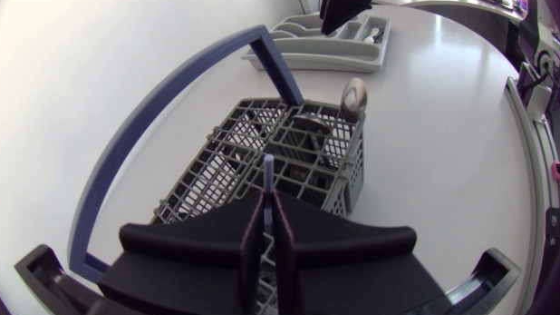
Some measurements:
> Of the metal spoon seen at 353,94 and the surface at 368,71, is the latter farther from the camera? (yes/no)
yes
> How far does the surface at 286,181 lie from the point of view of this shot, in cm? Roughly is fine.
15 centimetres
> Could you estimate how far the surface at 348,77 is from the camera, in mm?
382 millimetres
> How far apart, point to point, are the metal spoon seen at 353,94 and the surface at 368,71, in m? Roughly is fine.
0.27 metres
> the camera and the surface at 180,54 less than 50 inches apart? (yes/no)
yes
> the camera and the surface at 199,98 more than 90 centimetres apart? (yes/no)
no
